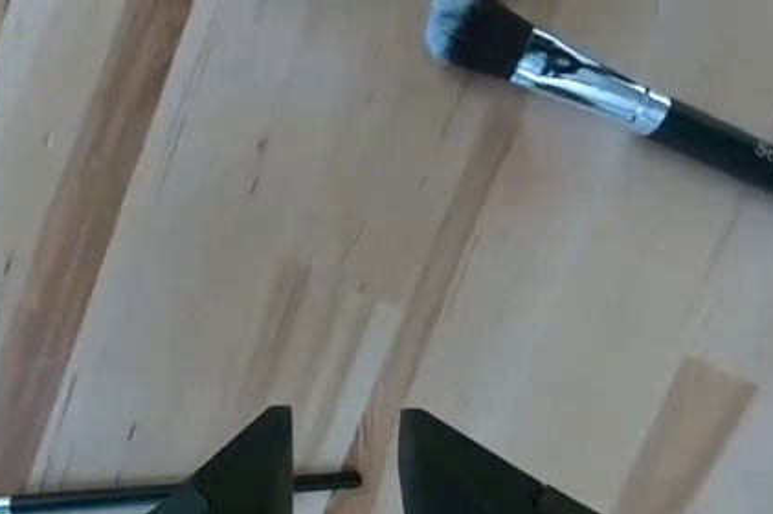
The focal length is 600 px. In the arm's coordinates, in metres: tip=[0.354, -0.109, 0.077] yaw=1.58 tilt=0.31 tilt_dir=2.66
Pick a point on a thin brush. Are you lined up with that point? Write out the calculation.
Thin brush: at (87, 500)
Going straight down, the gripper lands at: (301, 382)
Error right in the picture ≈ -0.063 m
Error up in the picture ≈ -0.034 m
Picture right, in the arm's axes = (cos(yaw), sin(yaw)) = (cos(1.58), sin(1.58)) = (-0.009, 1.000)
Picture up, in the arm's axes = (-sin(yaw), cos(yaw)) = (-1.000, -0.009)
Move = error right · picture right + error up · picture up = -0.063 · (-0.009, 1.000) + (-0.034) · (-1.000, -0.009) = (0.035, -0.063) m
Goal = tip + move = (0.354, -0.109) + (0.035, -0.063) = (0.389, -0.172) m
Length of the move = √(0.035² + (-0.063)²) = 0.072 m
Lined up (within 0.02 m)? 0.072 ≥ 0.02, so no
